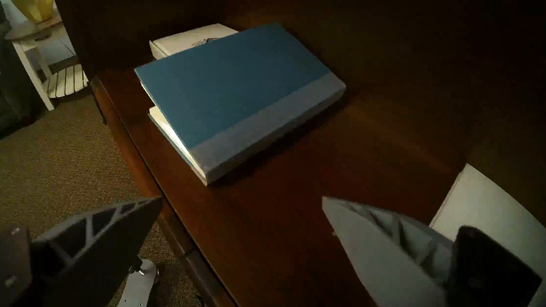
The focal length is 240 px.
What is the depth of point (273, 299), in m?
0.179
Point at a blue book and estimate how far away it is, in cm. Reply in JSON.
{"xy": [228, 94], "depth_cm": 28.9}
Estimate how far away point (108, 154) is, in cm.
132.2
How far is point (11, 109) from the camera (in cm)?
138.9
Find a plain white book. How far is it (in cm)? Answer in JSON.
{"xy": [466, 196], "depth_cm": 20.9}
